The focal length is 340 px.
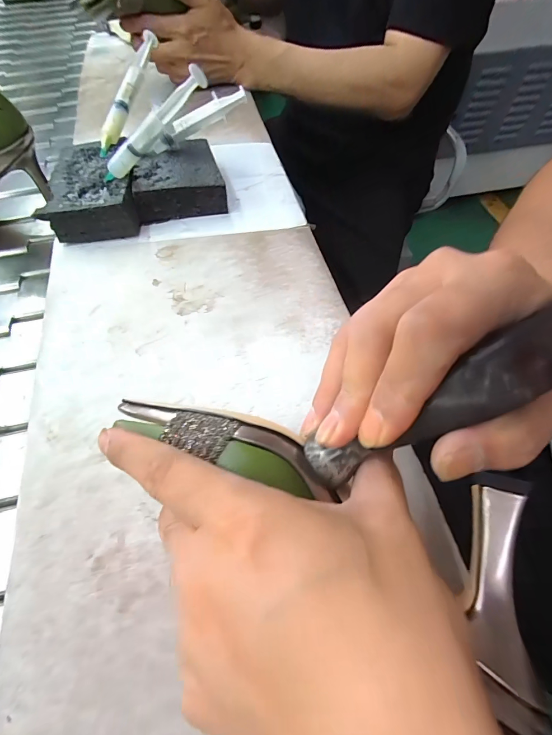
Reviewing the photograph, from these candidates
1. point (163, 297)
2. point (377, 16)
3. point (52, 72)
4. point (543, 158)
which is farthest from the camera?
point (543, 158)

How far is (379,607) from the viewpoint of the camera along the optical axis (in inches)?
3.81

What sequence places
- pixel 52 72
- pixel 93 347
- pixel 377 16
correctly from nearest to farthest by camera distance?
pixel 93 347
pixel 377 16
pixel 52 72

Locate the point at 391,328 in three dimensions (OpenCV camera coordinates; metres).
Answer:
(0.047, -0.016, 0.139)

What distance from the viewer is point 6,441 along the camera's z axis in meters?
0.287

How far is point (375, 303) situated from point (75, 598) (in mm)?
217

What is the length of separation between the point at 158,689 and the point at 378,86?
0.674m

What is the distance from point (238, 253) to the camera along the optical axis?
32.1cm

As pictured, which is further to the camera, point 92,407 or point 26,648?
point 92,407

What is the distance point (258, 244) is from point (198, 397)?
0.547 feet

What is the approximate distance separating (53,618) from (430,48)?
70.7 cm

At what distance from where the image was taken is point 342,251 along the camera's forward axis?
80.0 cm

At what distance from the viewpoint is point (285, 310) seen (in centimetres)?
28.3

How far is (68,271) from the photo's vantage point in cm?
31.6

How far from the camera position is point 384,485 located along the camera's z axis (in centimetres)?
14.4

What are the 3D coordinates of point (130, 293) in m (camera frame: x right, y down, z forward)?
(-0.127, -0.064, 0.295)

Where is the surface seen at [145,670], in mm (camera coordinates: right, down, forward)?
(-64, 149, 167)

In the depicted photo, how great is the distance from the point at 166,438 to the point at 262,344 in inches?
5.05

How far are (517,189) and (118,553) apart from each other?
196.0 centimetres

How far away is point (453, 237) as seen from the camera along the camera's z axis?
1.580 metres

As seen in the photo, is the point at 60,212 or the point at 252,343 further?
the point at 60,212

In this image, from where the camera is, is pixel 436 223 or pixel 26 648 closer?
pixel 26 648

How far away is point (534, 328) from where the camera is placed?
0.122m
